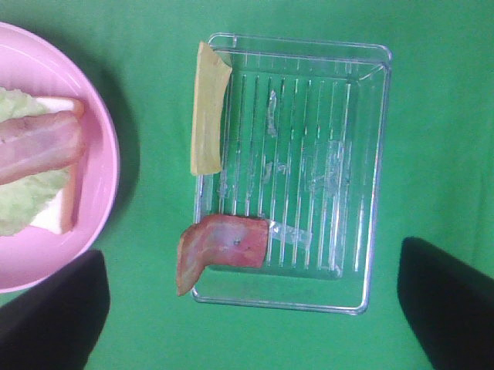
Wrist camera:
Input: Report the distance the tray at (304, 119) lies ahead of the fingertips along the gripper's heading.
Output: roughly 219 mm
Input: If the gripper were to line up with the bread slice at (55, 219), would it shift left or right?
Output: left
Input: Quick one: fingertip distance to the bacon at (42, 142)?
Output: roughly 242 mm
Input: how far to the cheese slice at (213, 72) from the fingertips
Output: roughly 186 mm
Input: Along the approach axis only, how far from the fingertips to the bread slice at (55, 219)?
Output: roughly 175 mm
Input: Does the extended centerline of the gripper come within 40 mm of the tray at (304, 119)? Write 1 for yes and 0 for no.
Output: 0
